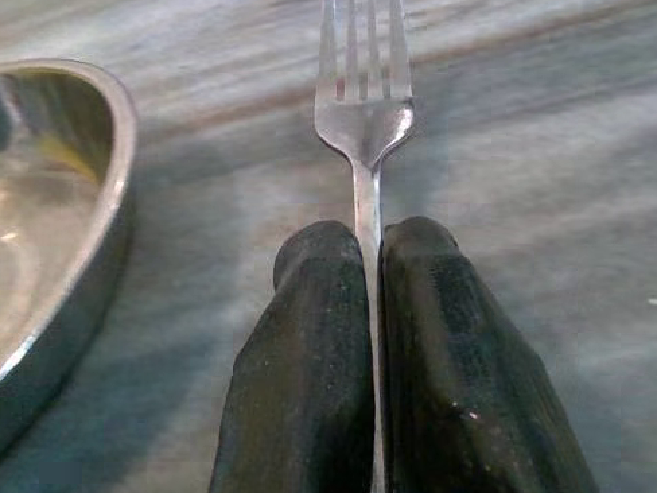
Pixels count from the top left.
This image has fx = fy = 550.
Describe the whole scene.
Two dark gripper fingers are on either side of the handle of a metal fork, whose tines point away from the camera. Part of a shiny metal dish is visible at the left edge. Everything is on a grey, streaky surface.
Is point x=233, y=233 less than 30 centimeters from the camera?
yep
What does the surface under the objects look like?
Grey with streaky, wood-like grain
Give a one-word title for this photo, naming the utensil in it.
Fork
Need the farther of the silver fork near x=362, y=92 and point x=58, y=22 from the camera.
point x=58, y=22
Depth reading at point x=296, y=191? (Unit: cm) Just the number.
13.5
For the log: distance between point x=233, y=233 and the silver fork near x=362, y=92? (Unit: cm) Just the number.
5.0
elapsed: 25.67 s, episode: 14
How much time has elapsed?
25.67 s
